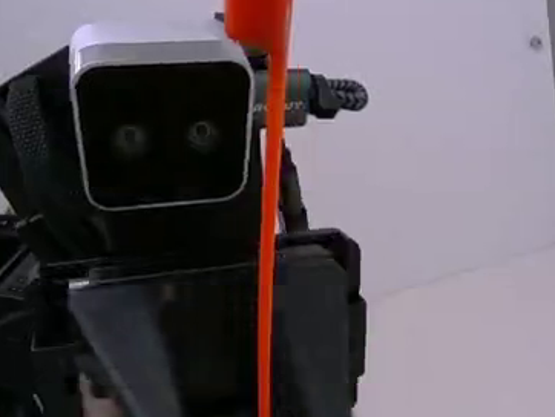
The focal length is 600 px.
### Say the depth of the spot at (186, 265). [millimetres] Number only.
176

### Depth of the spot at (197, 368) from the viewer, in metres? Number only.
0.170

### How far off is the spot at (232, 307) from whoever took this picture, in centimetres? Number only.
16.7

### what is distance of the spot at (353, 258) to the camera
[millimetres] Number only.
191

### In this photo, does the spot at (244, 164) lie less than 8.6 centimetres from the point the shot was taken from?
No.

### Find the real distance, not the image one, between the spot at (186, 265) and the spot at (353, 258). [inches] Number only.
2.1

